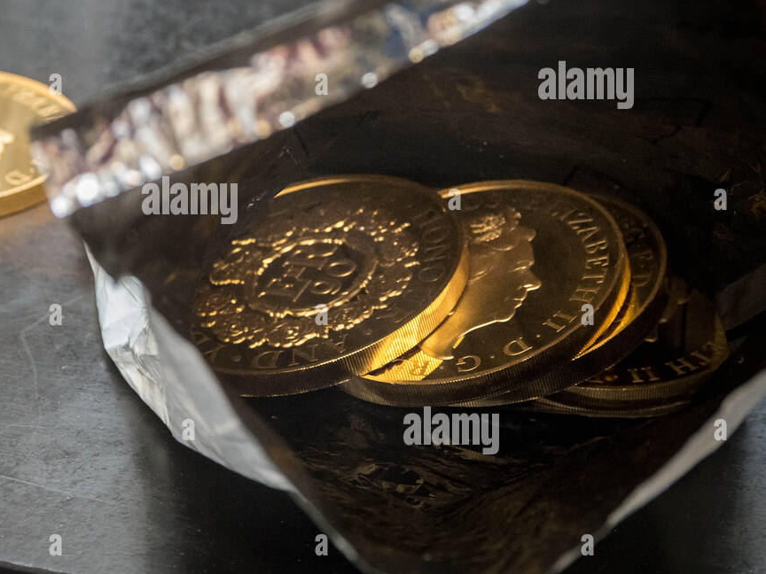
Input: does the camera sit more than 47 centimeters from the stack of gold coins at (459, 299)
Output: Yes
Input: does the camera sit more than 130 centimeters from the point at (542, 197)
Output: No
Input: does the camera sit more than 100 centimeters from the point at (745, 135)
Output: No
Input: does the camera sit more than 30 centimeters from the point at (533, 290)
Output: Yes
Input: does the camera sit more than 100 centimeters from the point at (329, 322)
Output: No
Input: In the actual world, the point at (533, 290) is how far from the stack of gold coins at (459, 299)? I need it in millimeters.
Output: 24
